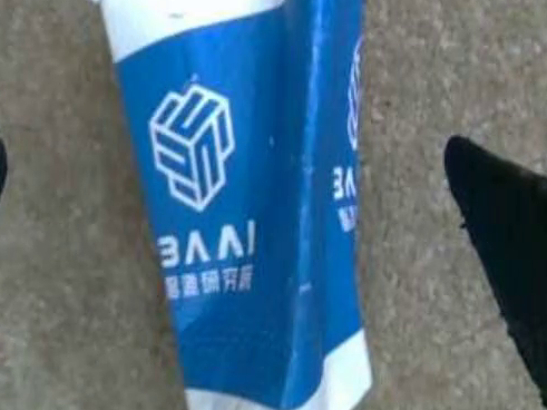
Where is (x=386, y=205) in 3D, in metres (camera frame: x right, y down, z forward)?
(0.042, 0.000, 0.219)

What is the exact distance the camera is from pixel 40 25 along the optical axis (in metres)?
0.22

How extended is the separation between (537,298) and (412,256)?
4.52 inches

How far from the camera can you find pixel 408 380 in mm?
225

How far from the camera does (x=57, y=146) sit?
228mm

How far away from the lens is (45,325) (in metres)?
0.24

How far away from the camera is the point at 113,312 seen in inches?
9.16

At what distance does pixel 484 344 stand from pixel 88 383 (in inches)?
6.42

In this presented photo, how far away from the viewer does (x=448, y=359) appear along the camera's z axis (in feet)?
0.73

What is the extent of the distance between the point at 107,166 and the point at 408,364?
0.14 meters

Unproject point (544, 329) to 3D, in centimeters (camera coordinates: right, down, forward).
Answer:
(4.7, 1.6, 10.5)

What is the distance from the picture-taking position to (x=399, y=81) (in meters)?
0.22

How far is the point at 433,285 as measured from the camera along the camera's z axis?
0.22 m

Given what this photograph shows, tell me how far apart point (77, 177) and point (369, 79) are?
126 mm

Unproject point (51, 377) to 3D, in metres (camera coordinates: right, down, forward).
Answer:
(-0.101, 0.059, 0.238)

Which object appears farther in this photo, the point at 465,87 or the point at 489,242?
the point at 465,87

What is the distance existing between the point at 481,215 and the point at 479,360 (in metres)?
0.12

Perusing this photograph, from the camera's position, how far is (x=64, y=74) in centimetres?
22.5
